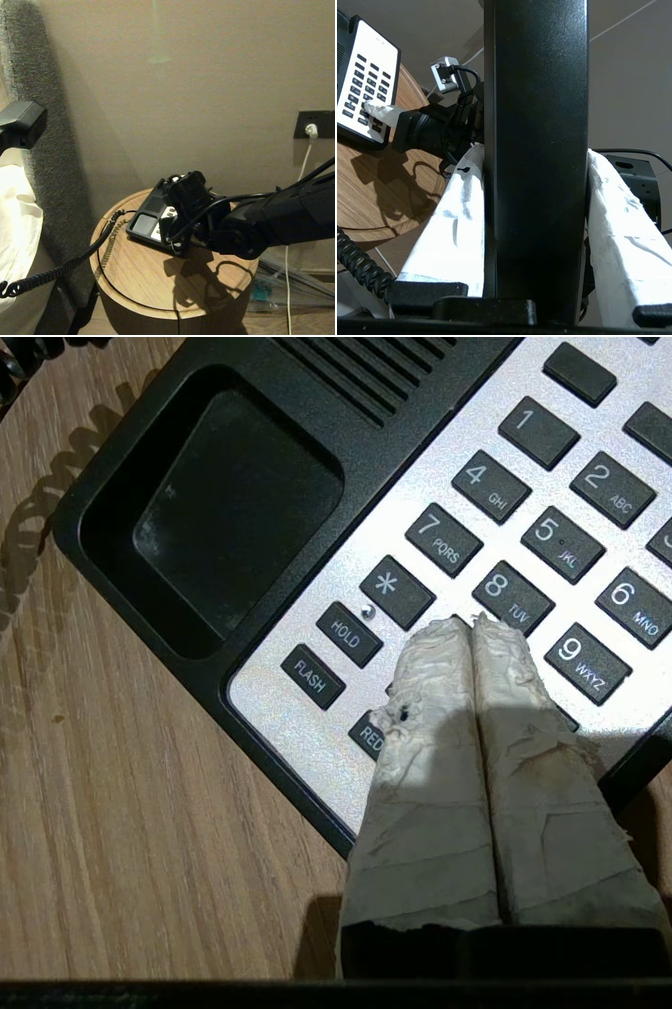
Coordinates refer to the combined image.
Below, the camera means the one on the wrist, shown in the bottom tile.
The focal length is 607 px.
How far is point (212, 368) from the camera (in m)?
0.148
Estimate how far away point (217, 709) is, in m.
0.140
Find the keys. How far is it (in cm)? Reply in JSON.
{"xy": [563, 542], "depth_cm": 12.3}
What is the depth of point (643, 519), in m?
0.121
